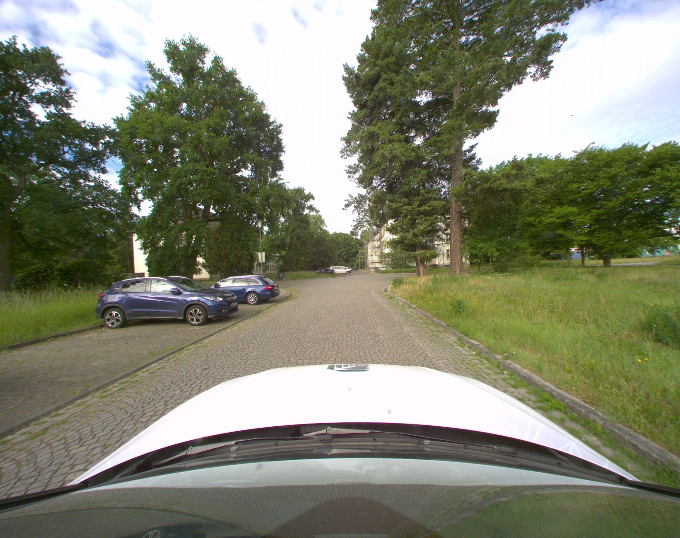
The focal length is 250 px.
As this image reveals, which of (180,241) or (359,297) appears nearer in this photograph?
(359,297)

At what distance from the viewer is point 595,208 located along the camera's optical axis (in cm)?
2314

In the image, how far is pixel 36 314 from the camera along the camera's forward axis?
7.56 meters

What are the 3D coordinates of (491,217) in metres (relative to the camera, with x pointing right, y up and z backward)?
(11.87, 3.96, -20.56)

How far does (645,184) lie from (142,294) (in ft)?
114

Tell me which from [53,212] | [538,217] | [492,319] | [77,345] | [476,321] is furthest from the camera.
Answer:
[538,217]

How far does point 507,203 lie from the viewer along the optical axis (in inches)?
652

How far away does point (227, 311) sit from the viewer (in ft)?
28.2

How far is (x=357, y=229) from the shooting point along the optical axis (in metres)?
25.5

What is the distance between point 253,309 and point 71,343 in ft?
18.6

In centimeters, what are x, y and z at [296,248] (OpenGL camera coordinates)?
(-1194, 465, -6245)

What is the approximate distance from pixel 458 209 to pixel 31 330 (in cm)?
2168

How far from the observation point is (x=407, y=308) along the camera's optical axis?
9613 mm

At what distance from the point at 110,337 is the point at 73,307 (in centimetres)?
318

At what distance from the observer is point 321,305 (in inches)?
431

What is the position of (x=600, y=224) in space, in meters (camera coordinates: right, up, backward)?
(23.91, 3.94, -23.74)

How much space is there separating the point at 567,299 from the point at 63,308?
50.0ft

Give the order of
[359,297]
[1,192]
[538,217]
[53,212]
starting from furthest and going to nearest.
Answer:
[538,217] > [53,212] > [1,192] > [359,297]

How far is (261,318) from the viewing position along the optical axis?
8.81 metres

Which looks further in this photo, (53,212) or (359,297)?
(53,212)

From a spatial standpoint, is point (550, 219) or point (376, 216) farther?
point (550, 219)

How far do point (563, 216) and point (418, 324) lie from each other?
26032 mm

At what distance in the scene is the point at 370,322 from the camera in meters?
7.07
